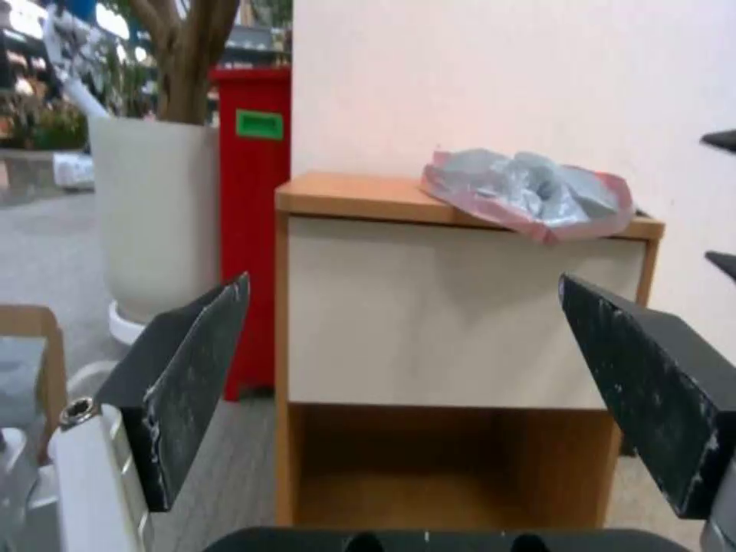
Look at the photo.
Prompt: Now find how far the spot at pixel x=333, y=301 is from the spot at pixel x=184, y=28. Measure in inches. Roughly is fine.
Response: around 34 in

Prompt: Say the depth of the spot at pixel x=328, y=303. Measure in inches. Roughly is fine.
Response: around 14 in

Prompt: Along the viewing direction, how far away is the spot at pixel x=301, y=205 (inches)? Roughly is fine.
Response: around 13 in

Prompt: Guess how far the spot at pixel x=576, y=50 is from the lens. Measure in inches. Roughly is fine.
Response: around 27 in

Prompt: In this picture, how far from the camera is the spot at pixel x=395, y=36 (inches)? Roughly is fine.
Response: around 25 in

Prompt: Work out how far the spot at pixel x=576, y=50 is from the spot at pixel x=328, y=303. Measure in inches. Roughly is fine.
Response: around 24 in

